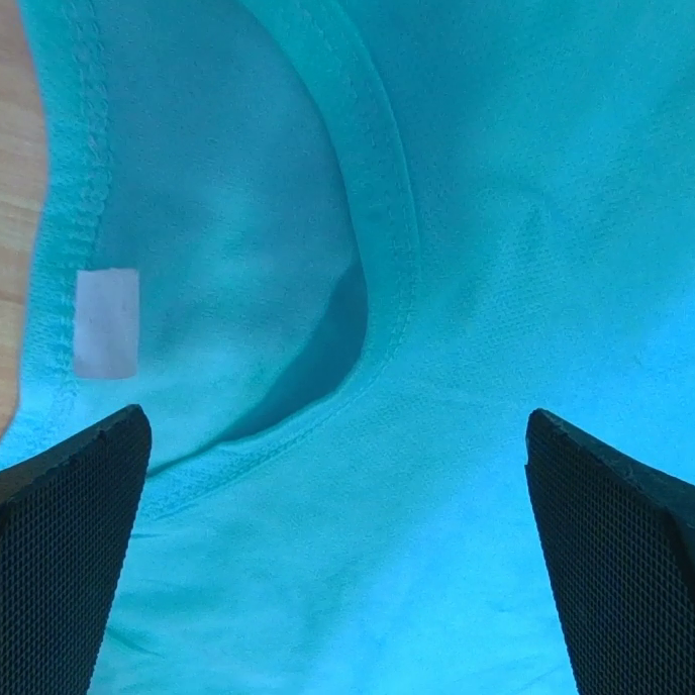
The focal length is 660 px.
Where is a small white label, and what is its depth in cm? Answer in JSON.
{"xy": [108, 287], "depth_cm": 15.9}
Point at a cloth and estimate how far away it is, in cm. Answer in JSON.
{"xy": [480, 196], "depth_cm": 15.3}
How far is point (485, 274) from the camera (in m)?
0.167
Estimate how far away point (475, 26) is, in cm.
12.9
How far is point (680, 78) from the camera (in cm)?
13.9
